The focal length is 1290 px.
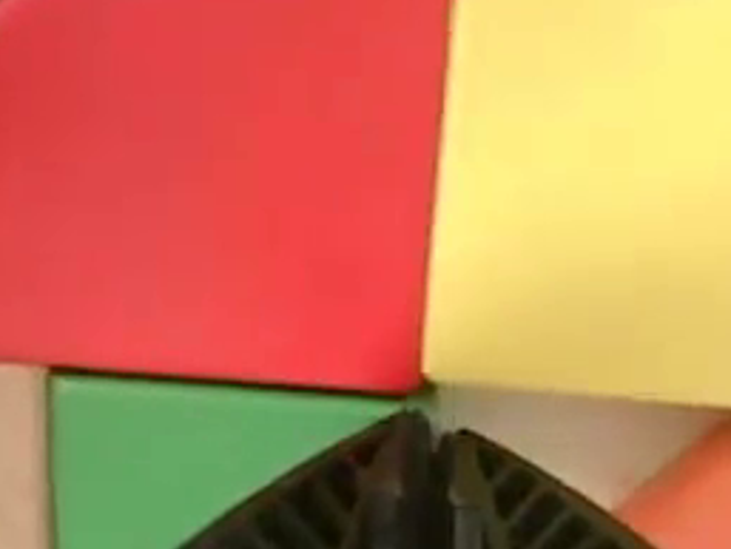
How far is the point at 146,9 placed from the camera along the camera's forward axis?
0.11m

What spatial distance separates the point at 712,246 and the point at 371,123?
0.110 feet

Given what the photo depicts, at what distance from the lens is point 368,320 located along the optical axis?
12.5 cm

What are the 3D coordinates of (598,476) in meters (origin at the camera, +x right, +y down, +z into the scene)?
(0.024, 0.021, 0.134)

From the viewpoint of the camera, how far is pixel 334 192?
12.0 centimetres

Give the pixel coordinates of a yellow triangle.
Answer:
[667,146]

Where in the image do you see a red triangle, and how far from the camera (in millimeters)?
(157,146), 120 millimeters

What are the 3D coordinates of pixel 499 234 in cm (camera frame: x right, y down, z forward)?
(1.2, -0.4, 11.9)

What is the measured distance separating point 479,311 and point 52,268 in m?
0.04

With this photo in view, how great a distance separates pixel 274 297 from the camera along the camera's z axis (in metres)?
0.12

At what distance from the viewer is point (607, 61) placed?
111 mm

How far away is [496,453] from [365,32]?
0.133 ft

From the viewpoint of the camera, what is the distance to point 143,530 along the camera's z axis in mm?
138

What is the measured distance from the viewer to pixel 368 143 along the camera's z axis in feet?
0.39

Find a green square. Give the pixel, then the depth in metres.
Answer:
[172, 484], 0.135 metres

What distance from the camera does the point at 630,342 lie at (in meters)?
0.12

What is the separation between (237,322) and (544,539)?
3.8 centimetres
